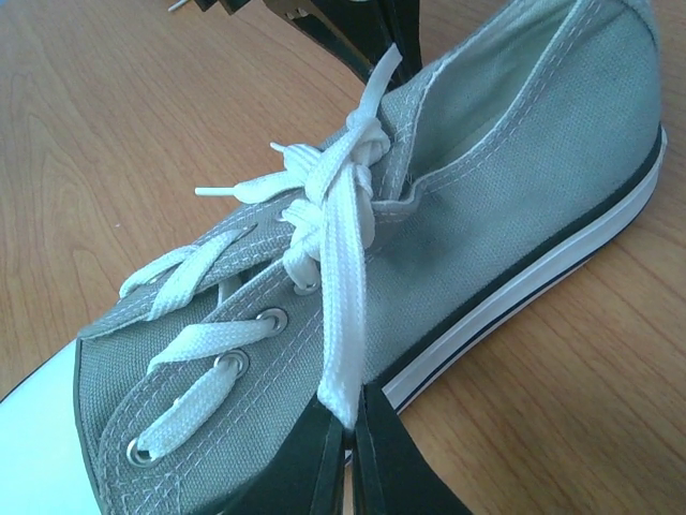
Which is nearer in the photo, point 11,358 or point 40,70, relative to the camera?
point 11,358

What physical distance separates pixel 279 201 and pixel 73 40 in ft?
1.265

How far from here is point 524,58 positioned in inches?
4.55

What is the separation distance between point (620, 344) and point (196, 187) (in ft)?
0.657

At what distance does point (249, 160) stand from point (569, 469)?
0.619 ft

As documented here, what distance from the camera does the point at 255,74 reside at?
0.255m

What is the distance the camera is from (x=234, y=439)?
0.393 feet

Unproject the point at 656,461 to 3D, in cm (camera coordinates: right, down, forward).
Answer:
(8.3, 5.5, 11.1)

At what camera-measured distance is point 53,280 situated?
22.8cm

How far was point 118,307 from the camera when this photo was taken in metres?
0.129

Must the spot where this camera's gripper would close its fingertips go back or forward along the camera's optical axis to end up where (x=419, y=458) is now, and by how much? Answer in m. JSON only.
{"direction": "back", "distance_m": 0.033}

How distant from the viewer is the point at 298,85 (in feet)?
0.775

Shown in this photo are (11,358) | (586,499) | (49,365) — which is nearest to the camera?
(586,499)

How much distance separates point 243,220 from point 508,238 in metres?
0.076

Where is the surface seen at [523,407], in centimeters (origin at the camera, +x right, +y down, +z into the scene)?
(5.5, 4.6, 12.6)

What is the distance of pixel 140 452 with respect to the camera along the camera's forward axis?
11.6 centimetres

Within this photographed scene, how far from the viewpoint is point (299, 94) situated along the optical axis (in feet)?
0.760

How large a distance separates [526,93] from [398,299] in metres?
0.067

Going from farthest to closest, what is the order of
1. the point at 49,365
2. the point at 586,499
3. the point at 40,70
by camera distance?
1. the point at 40,70
2. the point at 49,365
3. the point at 586,499

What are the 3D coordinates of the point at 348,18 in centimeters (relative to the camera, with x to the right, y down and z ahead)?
(0.2, -8.4, 14.7)

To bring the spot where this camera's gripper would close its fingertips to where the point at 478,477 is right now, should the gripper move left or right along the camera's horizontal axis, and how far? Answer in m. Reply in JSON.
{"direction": "right", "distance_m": 0.039}

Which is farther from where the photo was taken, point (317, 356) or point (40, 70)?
point (40, 70)

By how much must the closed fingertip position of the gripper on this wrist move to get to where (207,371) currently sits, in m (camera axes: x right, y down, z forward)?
(-0.040, -0.001, 0.026)

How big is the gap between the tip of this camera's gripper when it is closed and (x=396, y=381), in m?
0.028

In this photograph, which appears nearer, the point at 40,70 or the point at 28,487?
the point at 28,487

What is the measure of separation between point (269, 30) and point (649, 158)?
0.783 ft

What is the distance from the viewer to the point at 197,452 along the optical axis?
0.390ft
